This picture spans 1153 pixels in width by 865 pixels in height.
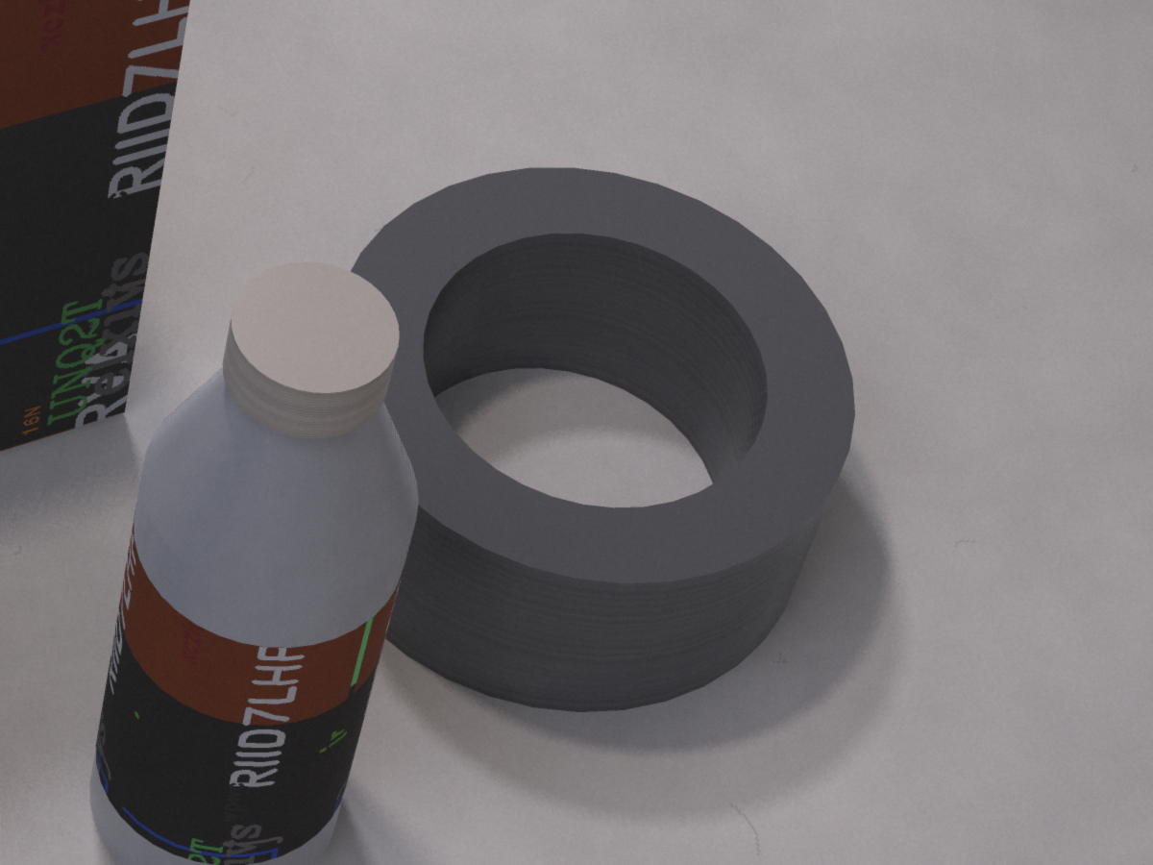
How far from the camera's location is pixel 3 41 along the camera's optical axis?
722 mm

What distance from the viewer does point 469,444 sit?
0.856m

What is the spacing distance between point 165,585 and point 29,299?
0.377ft

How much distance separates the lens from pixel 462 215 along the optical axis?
2.736 ft

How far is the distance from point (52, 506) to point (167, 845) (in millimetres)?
100

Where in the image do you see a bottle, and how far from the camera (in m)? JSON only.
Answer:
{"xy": [258, 585], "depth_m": 0.685}

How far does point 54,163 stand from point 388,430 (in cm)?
11.3

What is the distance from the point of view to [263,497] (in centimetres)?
67.7

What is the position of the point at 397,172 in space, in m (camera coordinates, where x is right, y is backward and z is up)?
(-0.043, -0.903, 0.062)

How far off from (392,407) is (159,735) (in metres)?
0.101

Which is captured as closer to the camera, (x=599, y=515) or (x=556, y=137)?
(x=599, y=515)

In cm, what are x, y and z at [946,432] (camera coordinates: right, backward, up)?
(8.7, -88.6, 0.0)

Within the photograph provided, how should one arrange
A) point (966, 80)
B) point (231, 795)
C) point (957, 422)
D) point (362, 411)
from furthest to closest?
point (966, 80) > point (957, 422) > point (231, 795) > point (362, 411)

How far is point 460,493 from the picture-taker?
0.786 m

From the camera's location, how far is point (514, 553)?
779 mm

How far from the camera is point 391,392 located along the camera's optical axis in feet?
2.621

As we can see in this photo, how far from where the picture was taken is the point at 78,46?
734 millimetres

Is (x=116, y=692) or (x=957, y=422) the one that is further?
(x=957, y=422)
